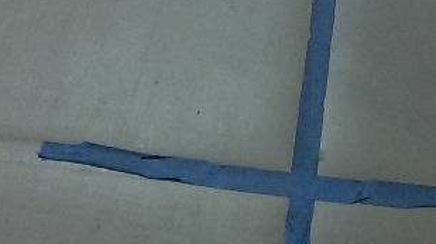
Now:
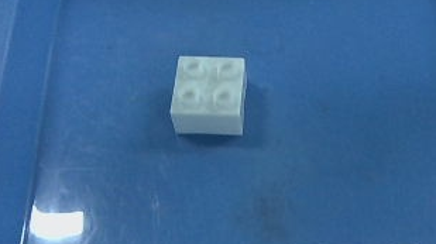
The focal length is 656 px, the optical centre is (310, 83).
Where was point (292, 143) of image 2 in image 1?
out of view
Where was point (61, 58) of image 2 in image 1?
out of view
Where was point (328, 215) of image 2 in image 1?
out of view
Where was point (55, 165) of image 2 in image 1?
out of view
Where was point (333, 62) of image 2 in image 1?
out of view
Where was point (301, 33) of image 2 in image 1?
out of view
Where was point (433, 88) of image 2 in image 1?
out of view
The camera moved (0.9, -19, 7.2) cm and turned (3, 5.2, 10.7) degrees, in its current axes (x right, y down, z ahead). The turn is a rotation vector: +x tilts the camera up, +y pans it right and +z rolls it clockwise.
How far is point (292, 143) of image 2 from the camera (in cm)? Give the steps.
Match in image 1: out of view, so can't triangulate
Depth ≈ 31.6 cm
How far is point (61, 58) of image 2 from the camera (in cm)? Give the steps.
Match in image 1: out of view, so can't triangulate
Depth ≈ 34.0 cm
